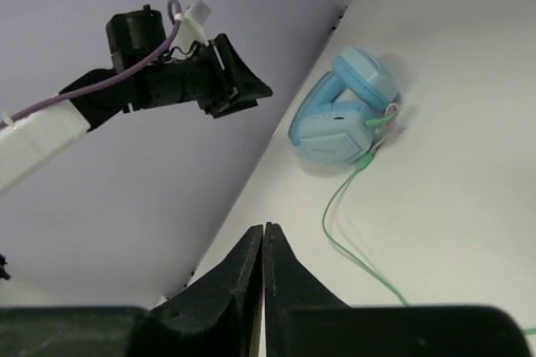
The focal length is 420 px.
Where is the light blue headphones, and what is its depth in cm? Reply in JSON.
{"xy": [332, 130], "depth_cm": 55.9}
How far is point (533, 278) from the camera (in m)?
0.354
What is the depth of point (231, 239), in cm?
77.6
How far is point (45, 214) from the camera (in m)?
0.738
